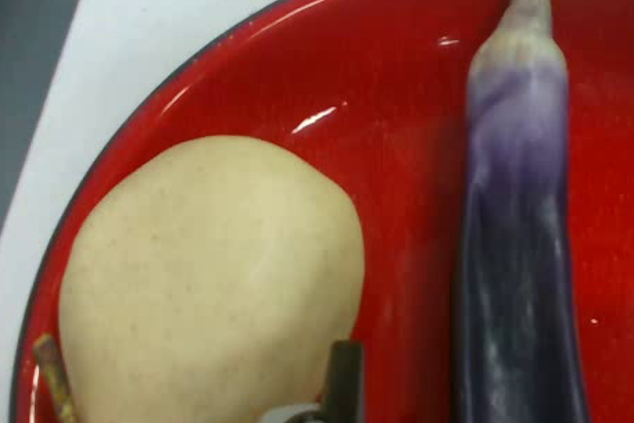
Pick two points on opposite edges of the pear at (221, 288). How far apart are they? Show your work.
True size ~ 8.1 cm
Opposite edges: (62, 357), (361, 228)
Size in pixels = sqrt((361 - 62)**2 + (357 - 228)**2) = 326 px
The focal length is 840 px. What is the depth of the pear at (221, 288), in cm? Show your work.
Distance = focal length * true size / size in pixels = 840 * 8.1 / 326 = 20.9 cm
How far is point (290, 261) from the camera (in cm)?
20.4
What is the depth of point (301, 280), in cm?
20.5
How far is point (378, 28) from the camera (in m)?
0.265
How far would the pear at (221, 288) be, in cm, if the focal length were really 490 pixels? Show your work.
Distance = focal length * true size / size in pixels = 490 * 8.1 / 326 = 12.2 cm
